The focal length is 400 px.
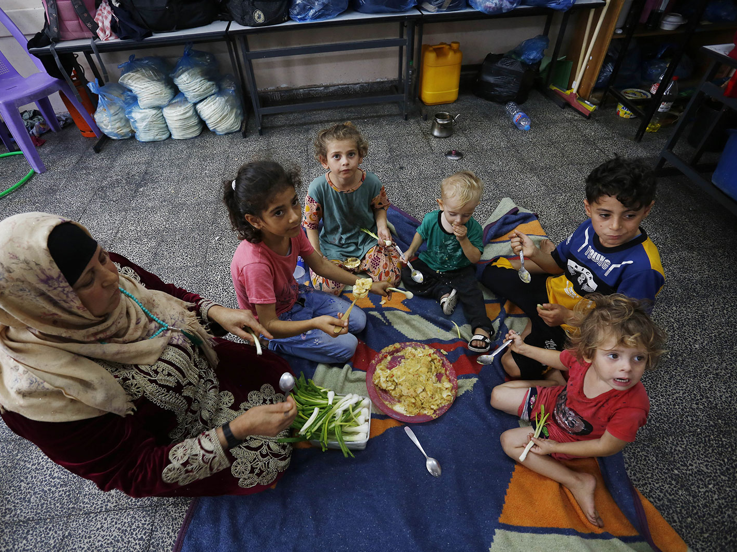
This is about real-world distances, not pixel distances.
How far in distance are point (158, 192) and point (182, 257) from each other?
1.05 metres

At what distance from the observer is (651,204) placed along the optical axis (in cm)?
179

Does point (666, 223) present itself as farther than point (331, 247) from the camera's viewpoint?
Yes

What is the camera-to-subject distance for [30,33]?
3.98m

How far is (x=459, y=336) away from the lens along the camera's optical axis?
232cm

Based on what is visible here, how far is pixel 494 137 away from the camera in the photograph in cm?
407

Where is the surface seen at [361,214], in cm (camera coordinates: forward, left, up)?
(251, 5, 39)

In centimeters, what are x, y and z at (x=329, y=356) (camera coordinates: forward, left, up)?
(215, 21, -43)

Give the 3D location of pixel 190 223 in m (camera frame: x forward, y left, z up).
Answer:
(3.24, 1.46, 0.43)

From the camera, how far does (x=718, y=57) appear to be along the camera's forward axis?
2927 mm

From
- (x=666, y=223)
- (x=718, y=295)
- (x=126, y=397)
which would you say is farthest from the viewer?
(x=666, y=223)

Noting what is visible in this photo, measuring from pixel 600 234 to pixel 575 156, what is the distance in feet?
7.39

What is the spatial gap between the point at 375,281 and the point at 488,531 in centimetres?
141

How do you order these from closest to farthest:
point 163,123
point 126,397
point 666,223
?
point 126,397 → point 666,223 → point 163,123

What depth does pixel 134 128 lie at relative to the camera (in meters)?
4.20

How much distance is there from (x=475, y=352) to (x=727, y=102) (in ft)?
8.42

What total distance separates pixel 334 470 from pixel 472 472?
608mm

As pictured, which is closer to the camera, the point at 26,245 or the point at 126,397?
the point at 26,245

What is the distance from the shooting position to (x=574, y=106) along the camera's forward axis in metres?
4.41

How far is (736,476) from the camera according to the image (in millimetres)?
1797

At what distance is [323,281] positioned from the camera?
2454 mm

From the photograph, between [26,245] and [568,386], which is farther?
[568,386]

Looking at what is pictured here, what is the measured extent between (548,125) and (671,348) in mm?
2770
